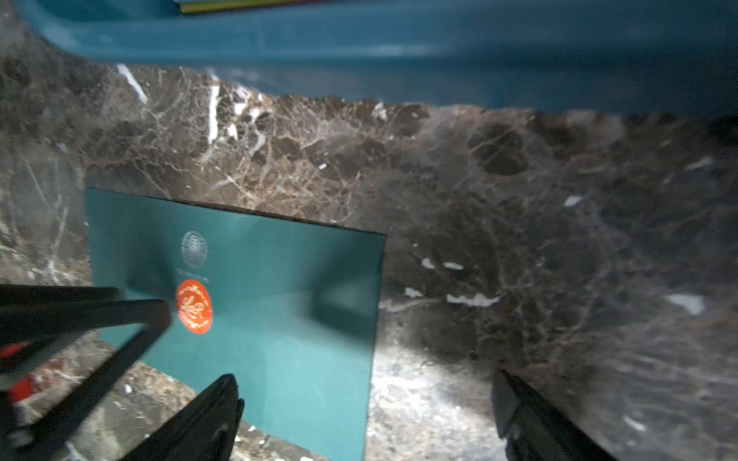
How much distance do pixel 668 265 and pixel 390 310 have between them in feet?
0.292

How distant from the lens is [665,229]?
0.249 feet

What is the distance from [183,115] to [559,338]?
196mm

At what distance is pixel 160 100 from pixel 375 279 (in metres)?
0.152

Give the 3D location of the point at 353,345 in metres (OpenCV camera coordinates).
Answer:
(-0.005, 0.047, 0.120)

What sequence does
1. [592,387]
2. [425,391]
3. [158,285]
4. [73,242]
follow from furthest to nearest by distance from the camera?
[73,242], [158,285], [425,391], [592,387]

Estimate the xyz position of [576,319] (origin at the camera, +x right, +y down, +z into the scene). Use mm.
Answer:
(71, 26, 87)

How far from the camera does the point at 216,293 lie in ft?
0.487

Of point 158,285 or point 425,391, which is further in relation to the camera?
point 158,285

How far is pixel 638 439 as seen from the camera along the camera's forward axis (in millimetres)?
85

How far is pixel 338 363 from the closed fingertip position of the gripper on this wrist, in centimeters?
3.3

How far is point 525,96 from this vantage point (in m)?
0.074

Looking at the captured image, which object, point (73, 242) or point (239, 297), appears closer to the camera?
point (239, 297)

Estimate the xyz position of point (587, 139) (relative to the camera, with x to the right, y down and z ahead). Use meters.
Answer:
(0.069, -0.028, 0.080)

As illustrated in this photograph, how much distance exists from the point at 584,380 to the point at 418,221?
0.076 metres

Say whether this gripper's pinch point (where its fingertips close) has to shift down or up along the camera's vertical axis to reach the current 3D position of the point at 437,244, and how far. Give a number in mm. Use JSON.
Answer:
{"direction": "up", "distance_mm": 48}

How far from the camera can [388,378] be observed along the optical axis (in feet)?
0.379

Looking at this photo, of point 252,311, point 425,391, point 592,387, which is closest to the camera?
point 592,387

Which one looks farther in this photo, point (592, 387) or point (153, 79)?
point (153, 79)

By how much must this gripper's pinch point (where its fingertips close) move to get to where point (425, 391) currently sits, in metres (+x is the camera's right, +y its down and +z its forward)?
(0.025, 0.011, 0.015)

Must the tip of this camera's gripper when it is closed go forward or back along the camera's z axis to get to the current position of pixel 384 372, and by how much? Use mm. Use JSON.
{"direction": "forward", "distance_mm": 21}

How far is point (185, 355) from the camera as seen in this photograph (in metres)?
0.166

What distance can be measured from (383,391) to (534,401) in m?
0.062

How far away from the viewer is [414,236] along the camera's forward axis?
103 mm

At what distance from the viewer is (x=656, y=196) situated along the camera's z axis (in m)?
0.076

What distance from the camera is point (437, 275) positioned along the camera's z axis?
0.102 m

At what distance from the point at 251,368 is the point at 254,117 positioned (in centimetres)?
12.5
